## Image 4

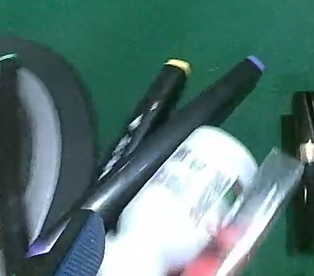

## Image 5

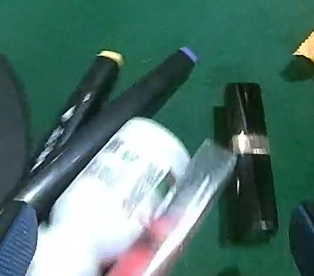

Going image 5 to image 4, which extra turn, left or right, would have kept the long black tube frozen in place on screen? right
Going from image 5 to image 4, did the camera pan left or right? left
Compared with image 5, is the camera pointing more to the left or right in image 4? left
